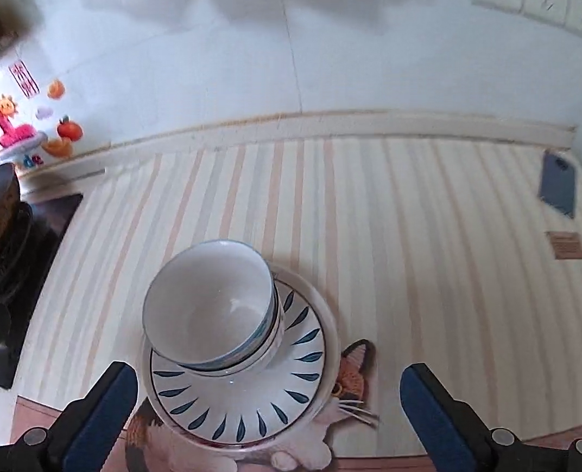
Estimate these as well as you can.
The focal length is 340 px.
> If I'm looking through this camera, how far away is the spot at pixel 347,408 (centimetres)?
27.9 cm
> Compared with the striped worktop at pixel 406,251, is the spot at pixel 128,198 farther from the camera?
Yes
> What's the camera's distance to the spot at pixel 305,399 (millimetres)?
265 mm
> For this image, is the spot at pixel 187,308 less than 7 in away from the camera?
No
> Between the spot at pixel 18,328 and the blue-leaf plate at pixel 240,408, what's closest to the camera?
The blue-leaf plate at pixel 240,408
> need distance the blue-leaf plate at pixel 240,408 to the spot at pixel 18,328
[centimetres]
38.4 cm
